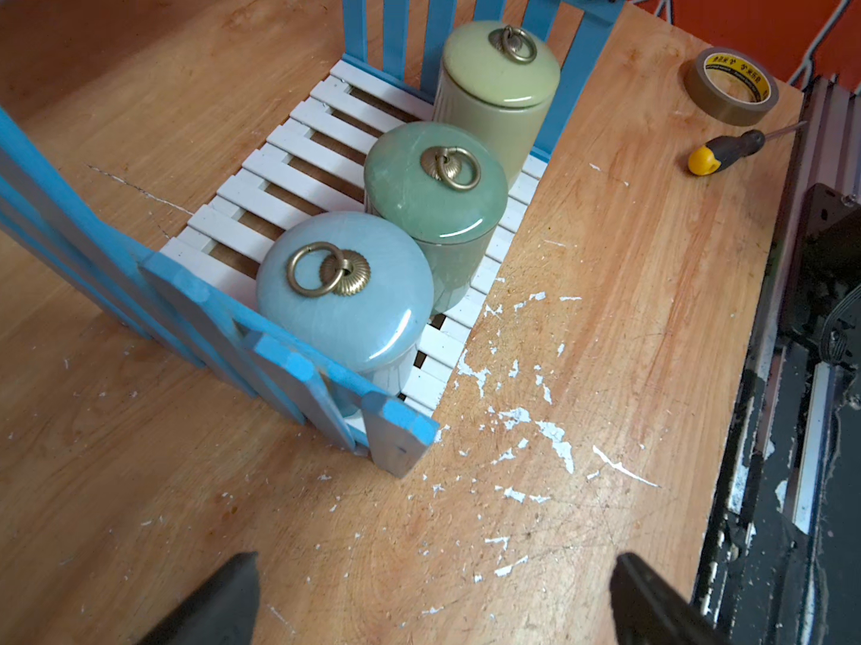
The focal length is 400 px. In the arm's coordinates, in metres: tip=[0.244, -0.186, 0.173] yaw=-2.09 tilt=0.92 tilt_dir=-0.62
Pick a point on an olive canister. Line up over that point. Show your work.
Olive canister: pixel (501, 65)
Where the gripper would land: (394, 555)
Error right in the image ≈ 0.050 m
Error up in the image ≈ 0.255 m
Image right, in the arm's axes = (cos(yaw), sin(yaw)) = (cos(-2.09), sin(-2.09)) = (-0.496, -0.868)
Image up, in the arm's axes = (-sin(yaw), cos(yaw)) = (0.868, -0.496)
Move = error right * image right + error up * image up = 0.050 * (-0.496, -0.868) + 0.255 * (0.868, -0.496) = (0.197, -0.170) m
New position = tip + move = (0.244, -0.186) + (0.197, -0.170) = (0.441, -0.356) m
Length of the move = sqrt(0.197^2 + (-0.170)^2) = 0.260 m
Lined up before moving (within 0.02 m)? 0.260 >= 0.02, so no
